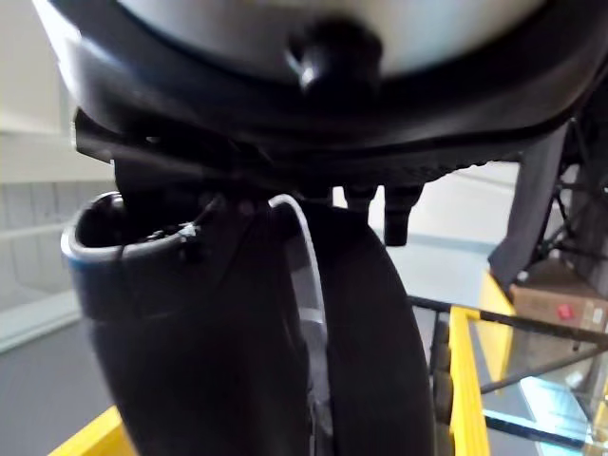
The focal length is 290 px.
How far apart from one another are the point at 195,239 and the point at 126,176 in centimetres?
2.2

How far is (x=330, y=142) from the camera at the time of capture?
6.1cm

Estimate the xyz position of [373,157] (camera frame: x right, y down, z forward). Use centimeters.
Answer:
(1.5, -1.7, 6.7)

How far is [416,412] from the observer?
66 mm

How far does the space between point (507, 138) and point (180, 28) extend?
2.61 inches

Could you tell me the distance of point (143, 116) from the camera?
0.183 feet

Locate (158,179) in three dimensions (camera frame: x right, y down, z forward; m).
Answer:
(-0.032, -0.011, 0.060)

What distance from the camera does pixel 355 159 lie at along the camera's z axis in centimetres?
6.7

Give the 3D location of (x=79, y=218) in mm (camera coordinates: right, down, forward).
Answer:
(-48, -3, 61)

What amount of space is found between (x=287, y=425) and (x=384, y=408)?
2.2 centimetres

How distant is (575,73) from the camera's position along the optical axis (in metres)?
0.053

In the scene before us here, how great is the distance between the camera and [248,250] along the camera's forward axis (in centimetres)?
6.3

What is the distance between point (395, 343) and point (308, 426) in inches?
1.12

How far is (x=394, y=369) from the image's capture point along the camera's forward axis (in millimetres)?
68

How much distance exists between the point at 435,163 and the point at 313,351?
54 millimetres

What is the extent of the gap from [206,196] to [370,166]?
39mm

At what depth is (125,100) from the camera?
0.178 ft

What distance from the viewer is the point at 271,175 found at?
0.217 ft
